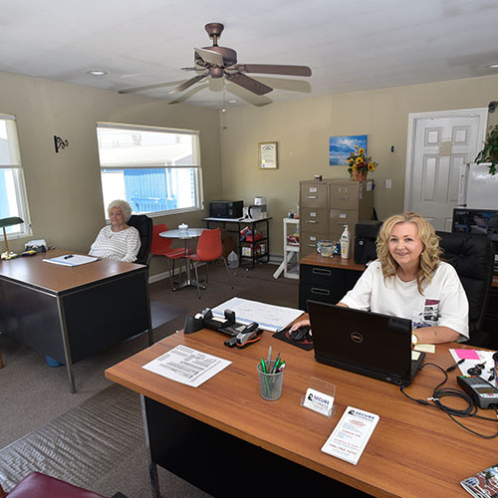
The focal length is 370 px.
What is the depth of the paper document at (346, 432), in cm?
103.2
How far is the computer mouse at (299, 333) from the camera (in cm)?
162.3
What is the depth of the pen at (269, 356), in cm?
124.0
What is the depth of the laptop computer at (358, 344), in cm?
126.1
